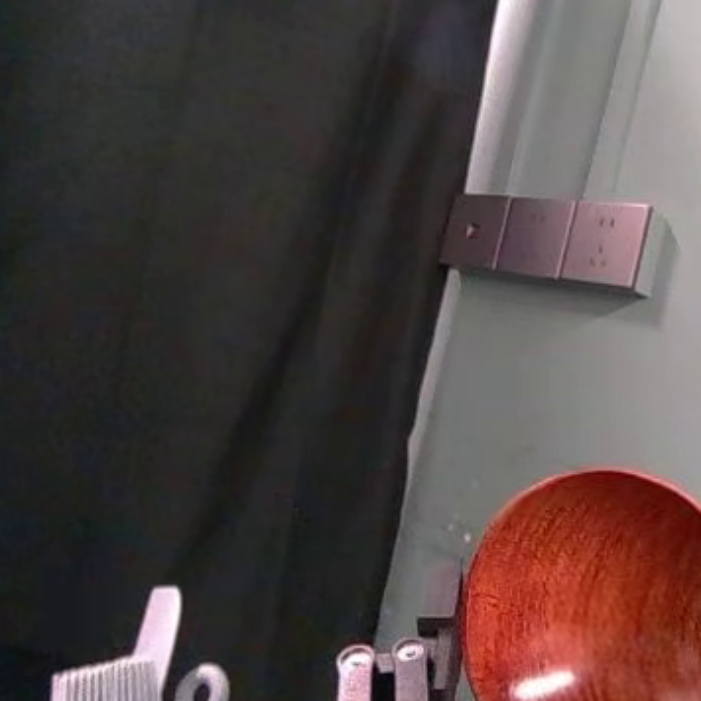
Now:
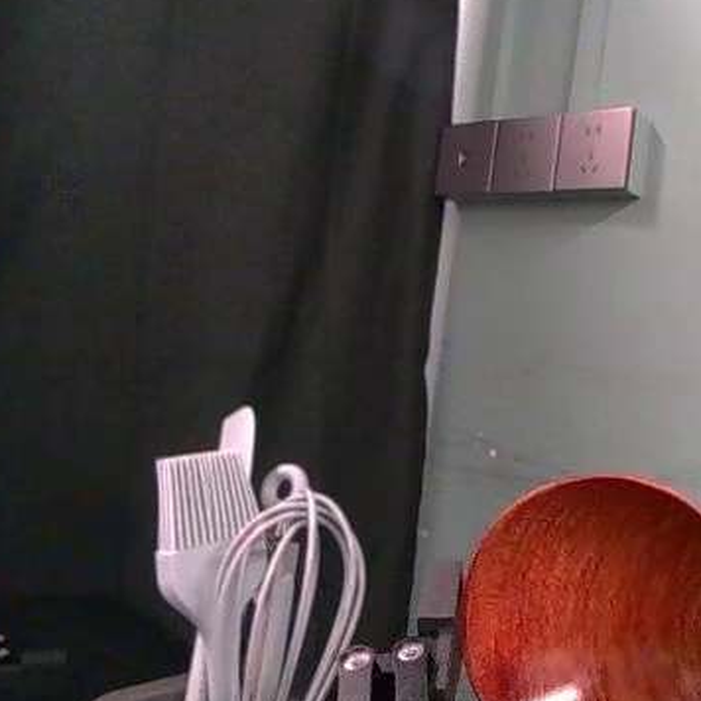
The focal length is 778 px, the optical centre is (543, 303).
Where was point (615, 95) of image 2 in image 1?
[632, 189]
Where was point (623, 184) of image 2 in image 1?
[630, 282]
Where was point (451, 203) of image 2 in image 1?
[455, 273]
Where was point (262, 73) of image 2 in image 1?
[277, 127]
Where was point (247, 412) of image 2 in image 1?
[176, 589]
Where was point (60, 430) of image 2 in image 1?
[21, 476]
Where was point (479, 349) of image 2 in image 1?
[466, 427]
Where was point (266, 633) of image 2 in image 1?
out of view
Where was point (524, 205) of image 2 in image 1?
[529, 286]
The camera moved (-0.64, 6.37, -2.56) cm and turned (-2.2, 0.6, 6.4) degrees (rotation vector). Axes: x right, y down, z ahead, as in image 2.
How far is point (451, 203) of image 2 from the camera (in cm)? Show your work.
Same point in image 1: (455, 273)
Lens distortion: small
With the camera's turn undone = (455, 273) rotated by (2.2, -0.6, -6.4) degrees = (442, 254)
Shift in y = 254 - 203 = 51 px
Pixels from centre = 254 - 303 = -49 px
Depth = (focal length * move down - pixels from centre * move ahead) / shift = (778 * 6.37 - (-49) * (-2.56)) / 51 = (4955.86 - 125.44) / 51 = 4830.42 / 51 = 94.7 cm
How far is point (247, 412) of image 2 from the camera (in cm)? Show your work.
Same point in image 1: (176, 589)
Lens distortion: small
With the camera's turn undone = (176, 589) rotated by (2.2, -0.6, -6.4) degrees = (204, 596)
Shift in y = 596 - 412 = 184 px
Pixels from centre = 596 - 303 = 293 px
Depth = (focal length * move down - pixels from centre * move ahead) / shift = (778 * 6.37 - 293 * (-2.56)) / 184 = (4955.86 - (-750.08)) / 184 = 5705.94 / 184 = 31.0 cm
